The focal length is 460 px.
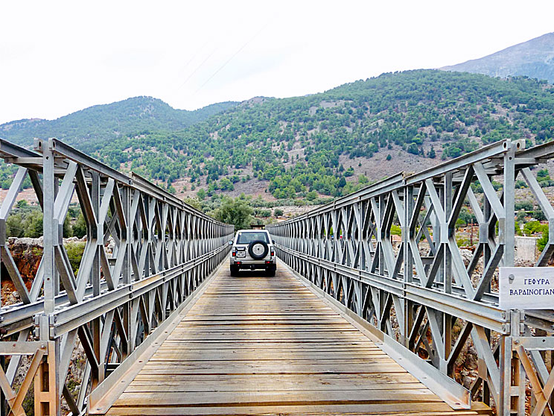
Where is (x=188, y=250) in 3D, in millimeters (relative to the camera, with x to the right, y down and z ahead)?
(-2234, 1076, 11523)

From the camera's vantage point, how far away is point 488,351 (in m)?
4.17

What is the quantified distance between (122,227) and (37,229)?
109 feet

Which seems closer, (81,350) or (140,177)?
(140,177)

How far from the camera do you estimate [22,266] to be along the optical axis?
26407 mm

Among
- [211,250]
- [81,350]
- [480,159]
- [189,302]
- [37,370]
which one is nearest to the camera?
[37,370]

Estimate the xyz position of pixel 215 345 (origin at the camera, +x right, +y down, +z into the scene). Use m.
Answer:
(-0.96, 2.14, 7.15)

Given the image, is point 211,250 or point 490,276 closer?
point 490,276

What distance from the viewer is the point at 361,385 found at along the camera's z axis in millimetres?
5235

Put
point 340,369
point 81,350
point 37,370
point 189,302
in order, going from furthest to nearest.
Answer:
point 81,350, point 189,302, point 340,369, point 37,370

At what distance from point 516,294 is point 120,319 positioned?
4315 millimetres

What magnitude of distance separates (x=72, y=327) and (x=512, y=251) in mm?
3825

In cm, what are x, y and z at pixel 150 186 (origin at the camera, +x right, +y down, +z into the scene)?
(-191, -32, 691)

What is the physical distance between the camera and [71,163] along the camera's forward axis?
161 inches

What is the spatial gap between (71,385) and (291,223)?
1065cm

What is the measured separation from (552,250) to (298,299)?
841 cm

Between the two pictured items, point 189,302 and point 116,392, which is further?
point 189,302

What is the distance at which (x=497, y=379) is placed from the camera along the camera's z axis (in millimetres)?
4099

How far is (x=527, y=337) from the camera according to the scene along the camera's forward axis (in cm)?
381

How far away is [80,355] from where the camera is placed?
1518 cm

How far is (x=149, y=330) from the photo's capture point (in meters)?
7.00

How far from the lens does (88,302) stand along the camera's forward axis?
4314 mm

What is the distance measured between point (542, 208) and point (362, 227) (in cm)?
423
